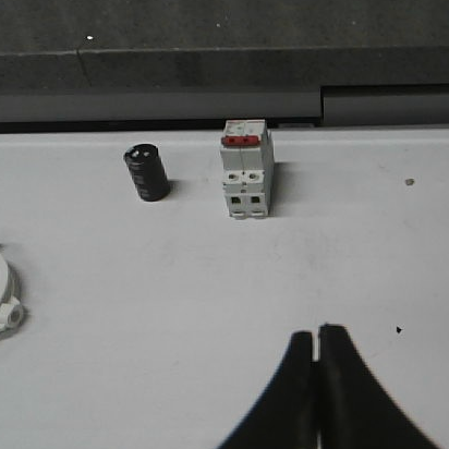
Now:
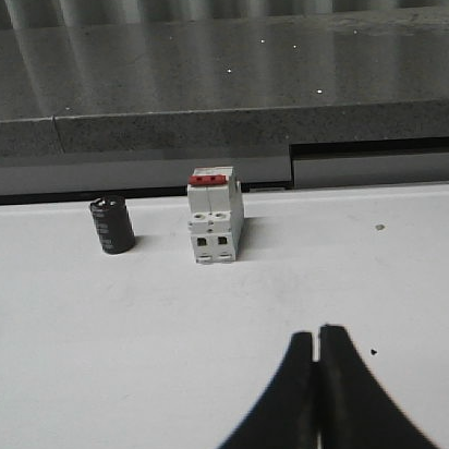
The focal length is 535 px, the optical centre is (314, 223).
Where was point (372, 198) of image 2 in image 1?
[403, 143]
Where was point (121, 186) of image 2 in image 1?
[150, 116]
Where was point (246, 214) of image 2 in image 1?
[276, 159]
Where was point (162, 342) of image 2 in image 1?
[204, 307]
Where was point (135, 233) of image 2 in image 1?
[169, 178]
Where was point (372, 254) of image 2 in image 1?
[400, 215]
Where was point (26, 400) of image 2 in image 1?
[89, 363]
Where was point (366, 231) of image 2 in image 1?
[396, 186]
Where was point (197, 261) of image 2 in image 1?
[231, 215]
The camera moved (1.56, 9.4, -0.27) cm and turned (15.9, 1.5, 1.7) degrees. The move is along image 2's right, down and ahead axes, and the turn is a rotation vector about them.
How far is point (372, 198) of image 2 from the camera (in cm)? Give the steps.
In image 1: (403, 143)
Lens distortion: small
Without the rotation = (403, 143) rotated by (-15.9, -1.5, -1.7) degrees = (388, 290)
Shift in y = 290 − 198 = 92 px
Pixels from centre = 290 − 223 = 67 px
Depth = (focal length × move down − pixels from centre × move ahead) ÷ shift = (535 × 9.4 − 67 × (-0.27)) ÷ 92 = (5029 − (-18.09)) ÷ 92 = 5047.09 ÷ 92 = 54.9 cm
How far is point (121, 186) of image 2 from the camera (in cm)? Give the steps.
In image 1: (150, 116)
Lens distortion: small
Without the rotation = (150, 116) rotated by (-15.9, -1.5, -1.7) degrees = (136, 271)
Shift in y = 271 − 186 = 85 px
Pixels from centre = 271 − 223 = 48 px
Depth = (focal length × move down − pixels from centre × move ahead) ÷ shift = (535 × 9.4 − 48 × (-0.27)) ÷ 85 = (5029 − (-12.96)) ÷ 85 = 5041.96 ÷ 85 = 59.3 cm
